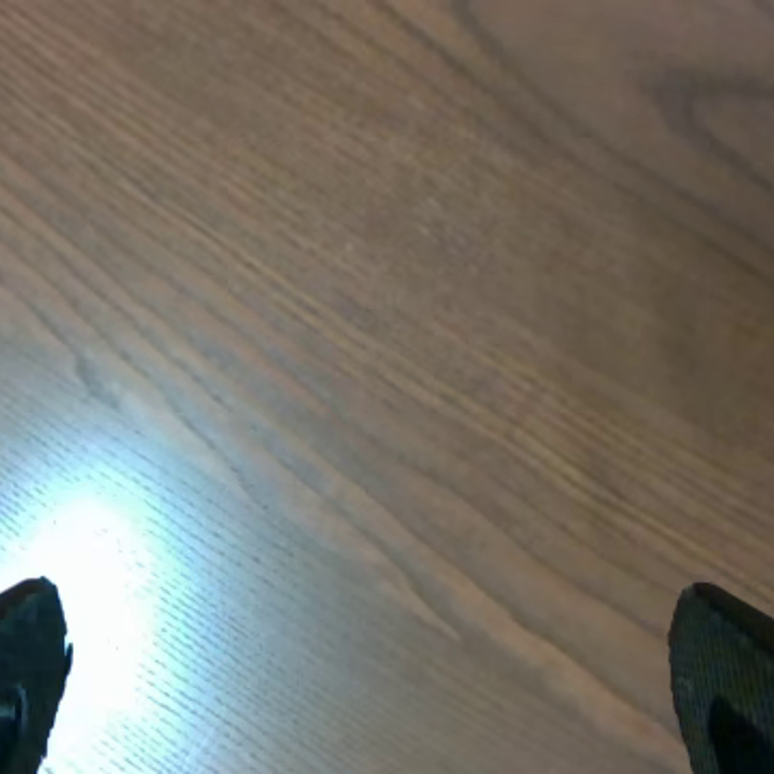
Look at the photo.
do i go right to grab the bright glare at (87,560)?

No.

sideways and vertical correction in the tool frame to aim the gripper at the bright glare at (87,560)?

4.9 inches left, 5.2 inches down.

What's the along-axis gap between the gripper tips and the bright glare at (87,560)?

7.1 inches.

